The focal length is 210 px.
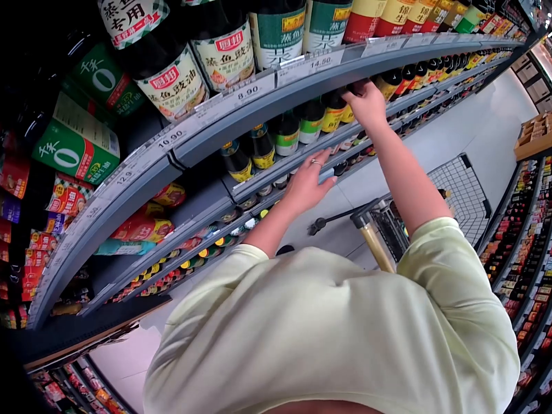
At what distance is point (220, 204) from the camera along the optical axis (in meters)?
0.539

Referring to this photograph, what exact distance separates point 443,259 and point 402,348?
0.141 metres

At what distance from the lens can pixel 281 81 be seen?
223 millimetres

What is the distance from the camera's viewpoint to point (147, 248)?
1.656 ft

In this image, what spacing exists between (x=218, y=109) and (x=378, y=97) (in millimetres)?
276

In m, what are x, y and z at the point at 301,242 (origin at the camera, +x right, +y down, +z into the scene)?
(0.162, 0.231, 1.359)

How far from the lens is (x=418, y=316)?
159mm

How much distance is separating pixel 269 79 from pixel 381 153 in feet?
0.718

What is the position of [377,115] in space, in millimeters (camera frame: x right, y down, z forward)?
(169, -158, 306)

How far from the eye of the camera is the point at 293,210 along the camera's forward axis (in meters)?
0.399

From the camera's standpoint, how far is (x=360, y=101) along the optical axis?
1.035 ft

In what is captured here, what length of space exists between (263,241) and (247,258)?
0.146 feet

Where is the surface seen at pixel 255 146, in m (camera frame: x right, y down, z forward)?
(-0.045, -0.126, 0.433)

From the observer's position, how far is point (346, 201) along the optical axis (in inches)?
54.82

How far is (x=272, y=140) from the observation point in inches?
17.37

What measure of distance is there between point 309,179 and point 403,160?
0.588ft

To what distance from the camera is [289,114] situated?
15.40 inches
